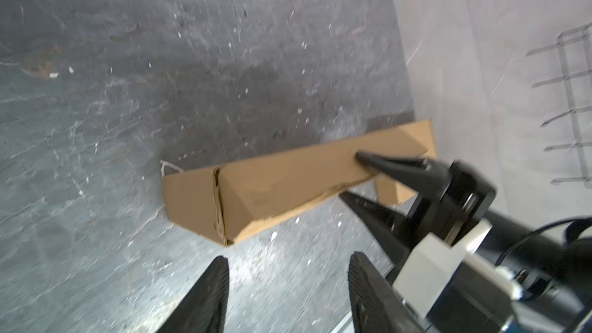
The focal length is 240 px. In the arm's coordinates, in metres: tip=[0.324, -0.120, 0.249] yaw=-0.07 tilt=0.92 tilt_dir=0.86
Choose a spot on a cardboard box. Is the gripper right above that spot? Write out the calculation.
Cardboard box: at (232, 199)
Where the gripper would land: (288, 270)
Error right in the picture ≈ 0.005 m (measured parallel to the ground, though from here the point appears left of the landing spot)
Error up in the picture ≈ 0.023 m
Picture right, in the arm's axes = (cos(yaw), sin(yaw)) = (cos(-0.07), sin(-0.07)) = (0.998, -0.070)
Picture up, in the arm's axes = (-sin(yaw), cos(yaw)) = (0.070, 0.998)
Move = error right · picture right + error up · picture up = 0.005 · (0.998, -0.070) + 0.023 · (0.070, 0.998) = (0.007, 0.023) m
Target = tip + move = (0.324, -0.120) + (0.007, 0.023) = (0.331, -0.097) m
Length of the move = √(0.007² + 0.023²) = 0.024 m
Lined up (within 0.02 m)? 0.024 ≥ 0.02, so no
